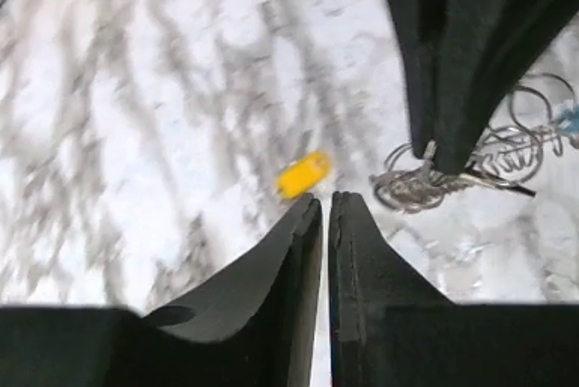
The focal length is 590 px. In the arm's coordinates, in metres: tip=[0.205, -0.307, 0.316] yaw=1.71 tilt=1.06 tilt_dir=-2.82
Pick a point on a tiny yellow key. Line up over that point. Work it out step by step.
Tiny yellow key: pixel (298, 176)
Spot straight below the gripper: (465, 218)
Gap right in the picture: about -0.129 m
Gap up in the picture: about 0.033 m
Picture right, in the arm's axes = (cos(yaw), sin(yaw)) = (cos(1.71), sin(1.71)) = (-0.139, 0.990)
Picture up, in the arm's axes = (-sin(yaw), cos(yaw)) = (-0.990, -0.139)
Move = gap right * picture right + gap up * picture up = -0.129 * (-0.139, 0.990) + 0.033 * (-0.990, -0.139) = (-0.015, -0.132) m
Goal = tip + move = (0.205, -0.307) + (-0.015, -0.132) = (0.190, -0.439) m
Length of the move = sqrt((-0.015)^2 + (-0.132)^2) = 0.133 m
Lined up already (within 0.02 m)? 0.133 >= 0.02, so no
